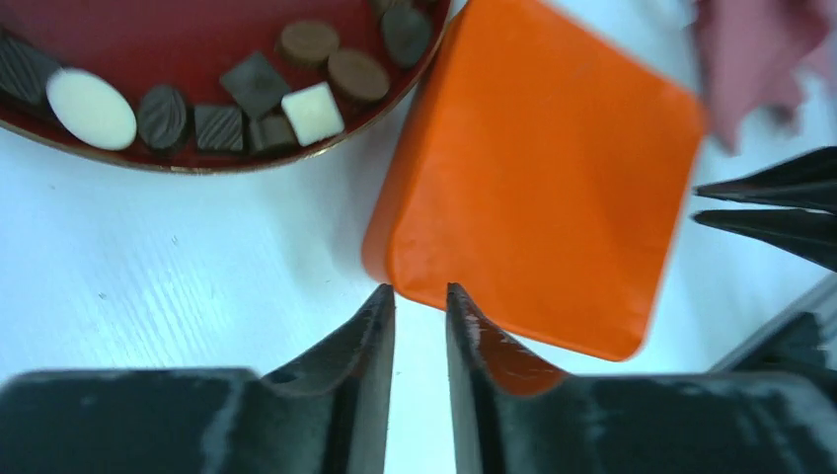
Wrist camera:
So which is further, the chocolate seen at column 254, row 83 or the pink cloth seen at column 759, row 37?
the pink cloth
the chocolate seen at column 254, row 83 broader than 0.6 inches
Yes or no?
yes
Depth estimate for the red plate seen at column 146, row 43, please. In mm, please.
220 millimetres
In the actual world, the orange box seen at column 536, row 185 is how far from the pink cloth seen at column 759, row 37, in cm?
28.4 centimetres
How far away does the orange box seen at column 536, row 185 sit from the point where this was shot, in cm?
24.5 centimetres
